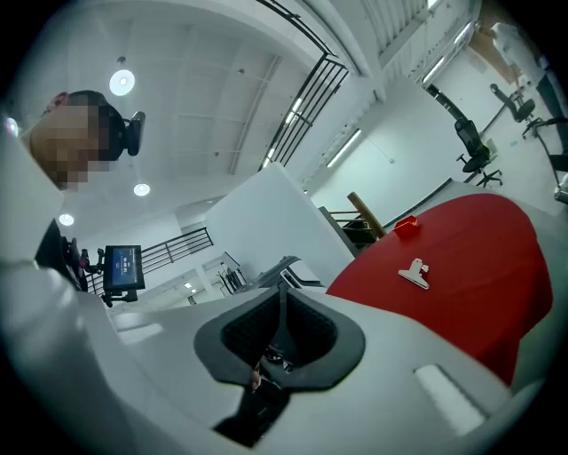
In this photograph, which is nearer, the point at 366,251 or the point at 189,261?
the point at 366,251

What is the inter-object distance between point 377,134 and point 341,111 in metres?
1.33

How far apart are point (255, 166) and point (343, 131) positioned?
5321 millimetres

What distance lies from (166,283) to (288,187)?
481.6 cm

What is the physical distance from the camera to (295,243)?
165.1 cm

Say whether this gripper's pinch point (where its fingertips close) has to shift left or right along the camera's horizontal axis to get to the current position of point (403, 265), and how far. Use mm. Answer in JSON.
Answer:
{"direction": "right", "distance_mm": 538}

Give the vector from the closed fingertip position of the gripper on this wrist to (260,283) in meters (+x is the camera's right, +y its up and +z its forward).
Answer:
(-0.187, -0.422, 0.887)

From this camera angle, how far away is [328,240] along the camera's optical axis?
134.7 cm

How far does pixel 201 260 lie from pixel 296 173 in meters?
4.16

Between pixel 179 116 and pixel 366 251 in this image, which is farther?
pixel 179 116

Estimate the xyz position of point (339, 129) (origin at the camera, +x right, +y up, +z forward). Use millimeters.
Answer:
(1168, 2023, 2443)

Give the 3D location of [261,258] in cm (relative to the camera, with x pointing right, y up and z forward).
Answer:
(-42.3, -62.0, 232.8)

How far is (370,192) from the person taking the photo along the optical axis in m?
3.26

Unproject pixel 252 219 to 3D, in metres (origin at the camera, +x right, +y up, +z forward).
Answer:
(-0.541, 0.070, 2.188)

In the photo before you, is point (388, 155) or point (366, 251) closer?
point (366, 251)

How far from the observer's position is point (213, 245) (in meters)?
4.58

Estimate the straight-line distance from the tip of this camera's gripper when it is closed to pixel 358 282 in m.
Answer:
0.75

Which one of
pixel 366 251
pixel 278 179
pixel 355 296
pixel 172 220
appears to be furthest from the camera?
pixel 172 220

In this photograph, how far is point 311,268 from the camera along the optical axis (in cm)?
156.1

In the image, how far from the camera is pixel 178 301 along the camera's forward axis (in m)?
4.30

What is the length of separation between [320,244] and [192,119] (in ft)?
17.86

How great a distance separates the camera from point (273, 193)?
1683 millimetres

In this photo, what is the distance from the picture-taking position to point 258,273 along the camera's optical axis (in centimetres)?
257.7

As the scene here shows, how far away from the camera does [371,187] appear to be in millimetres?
3199

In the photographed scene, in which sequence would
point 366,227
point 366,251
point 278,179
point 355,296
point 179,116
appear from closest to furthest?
1. point 355,296
2. point 366,251
3. point 278,179
4. point 366,227
5. point 179,116

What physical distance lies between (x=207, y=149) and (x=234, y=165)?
5.426 feet

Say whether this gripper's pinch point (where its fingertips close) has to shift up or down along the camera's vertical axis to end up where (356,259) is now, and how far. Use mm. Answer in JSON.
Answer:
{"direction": "down", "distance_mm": 231}
